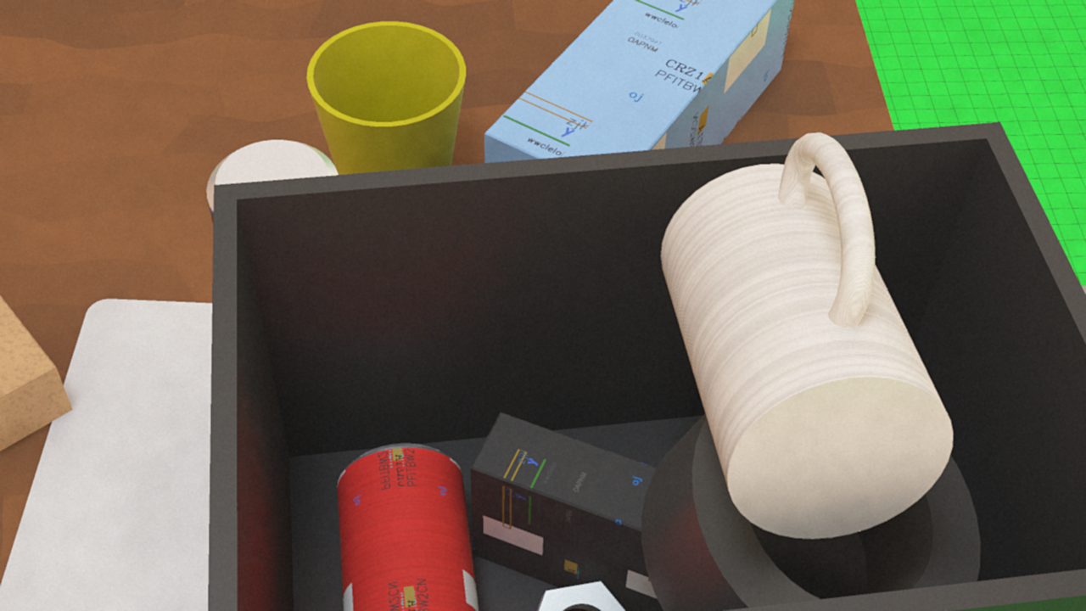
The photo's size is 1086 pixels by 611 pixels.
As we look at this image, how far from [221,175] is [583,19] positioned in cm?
34.0

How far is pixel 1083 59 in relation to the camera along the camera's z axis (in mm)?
2024

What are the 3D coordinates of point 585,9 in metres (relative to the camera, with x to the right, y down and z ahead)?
(0.026, -0.178, 0.861)

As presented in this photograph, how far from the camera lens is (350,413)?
627 mm

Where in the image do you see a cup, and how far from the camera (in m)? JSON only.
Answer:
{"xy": [388, 91], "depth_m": 0.747}

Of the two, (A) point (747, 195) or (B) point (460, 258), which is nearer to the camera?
(A) point (747, 195)

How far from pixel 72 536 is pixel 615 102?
32.4 centimetres

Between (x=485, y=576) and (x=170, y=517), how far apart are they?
0.142m

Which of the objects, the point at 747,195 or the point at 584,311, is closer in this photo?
the point at 747,195

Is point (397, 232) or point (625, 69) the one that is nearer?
point (397, 232)

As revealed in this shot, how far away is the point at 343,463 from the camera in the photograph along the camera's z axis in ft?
2.113

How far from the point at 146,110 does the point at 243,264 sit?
31.3cm

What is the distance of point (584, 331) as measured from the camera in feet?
1.984

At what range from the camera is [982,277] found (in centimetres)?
56.2

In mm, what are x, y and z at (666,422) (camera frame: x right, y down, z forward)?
(57, 54, 663)

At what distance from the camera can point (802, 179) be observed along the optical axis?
487mm

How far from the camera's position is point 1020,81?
1992mm

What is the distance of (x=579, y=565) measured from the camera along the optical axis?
1.919 feet
